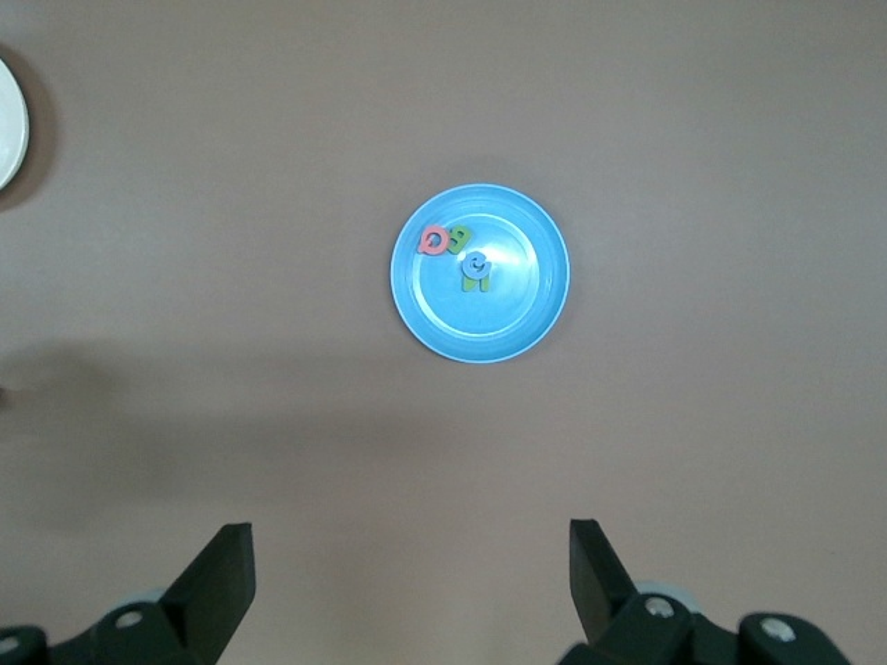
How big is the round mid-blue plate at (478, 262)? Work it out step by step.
True size ≈ 19.7 cm
Edge pixels: (480, 184), (480, 362)
Size in the image = 362 − 184 = 178 px
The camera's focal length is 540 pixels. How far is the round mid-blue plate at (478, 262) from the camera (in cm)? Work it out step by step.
Distance = focal length × true size ÷ size in the image = 540 × 19.7 ÷ 178 = 59.8 cm
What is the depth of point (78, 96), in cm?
61.3
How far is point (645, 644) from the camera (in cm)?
9.3
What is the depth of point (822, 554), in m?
0.63
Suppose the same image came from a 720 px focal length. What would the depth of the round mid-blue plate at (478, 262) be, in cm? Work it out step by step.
Distance = focal length × true size ÷ size in the image = 720 × 19.7 ÷ 178 = 79.7 cm
